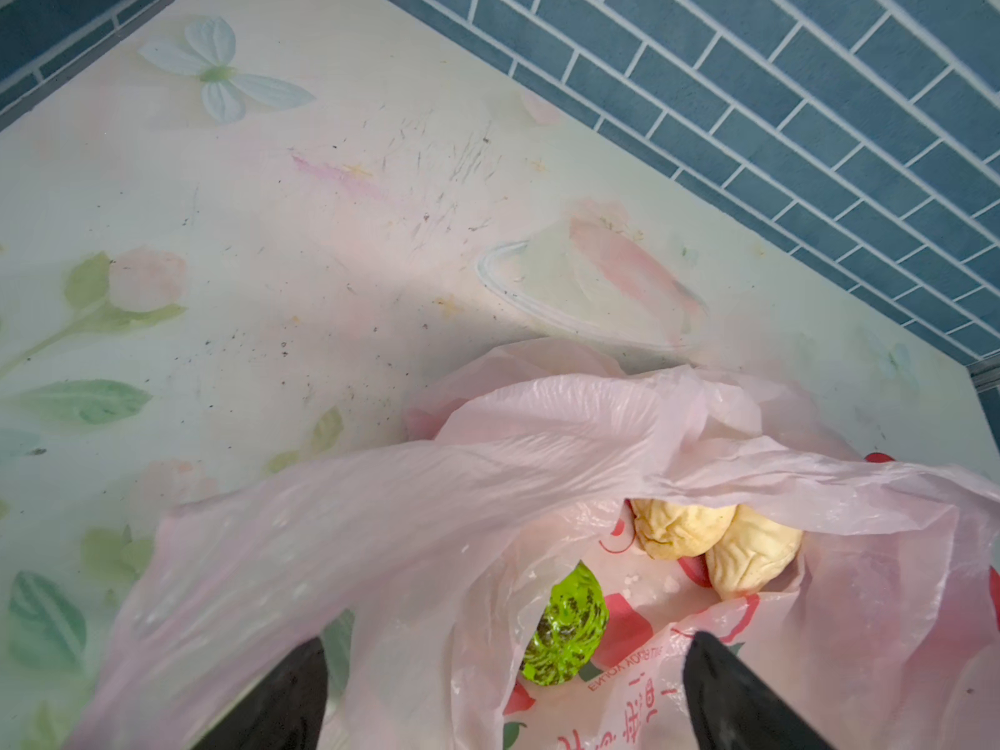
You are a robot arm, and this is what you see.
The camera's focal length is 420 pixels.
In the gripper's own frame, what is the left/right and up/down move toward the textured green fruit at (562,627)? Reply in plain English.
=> The gripper should go 31mm right and 93mm down.
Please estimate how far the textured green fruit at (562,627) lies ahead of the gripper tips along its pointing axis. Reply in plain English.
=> Around 78mm to go.
